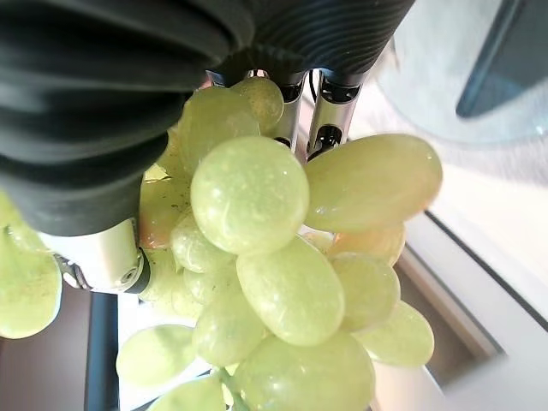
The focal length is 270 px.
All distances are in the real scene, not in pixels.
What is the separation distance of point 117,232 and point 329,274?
50 millimetres

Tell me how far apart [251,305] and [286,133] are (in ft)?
0.26

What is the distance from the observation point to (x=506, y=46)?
417mm

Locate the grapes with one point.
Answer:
(274, 283)

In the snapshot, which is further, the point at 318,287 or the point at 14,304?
the point at 14,304

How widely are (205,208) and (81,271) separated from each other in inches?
1.31

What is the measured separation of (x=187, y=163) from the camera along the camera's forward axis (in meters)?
0.08

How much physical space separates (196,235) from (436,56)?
2.253ft

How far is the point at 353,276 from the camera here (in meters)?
0.07

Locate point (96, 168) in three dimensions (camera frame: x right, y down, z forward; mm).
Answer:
(-27, -8, 46)

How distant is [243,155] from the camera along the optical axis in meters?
0.06

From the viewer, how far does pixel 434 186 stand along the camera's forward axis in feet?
0.33

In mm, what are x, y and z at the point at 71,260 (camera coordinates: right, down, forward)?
(-42, 9, 62)

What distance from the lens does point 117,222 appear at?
0.06 meters

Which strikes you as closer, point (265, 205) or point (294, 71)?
point (265, 205)

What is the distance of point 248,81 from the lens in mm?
86

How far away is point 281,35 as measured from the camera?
0.07 meters
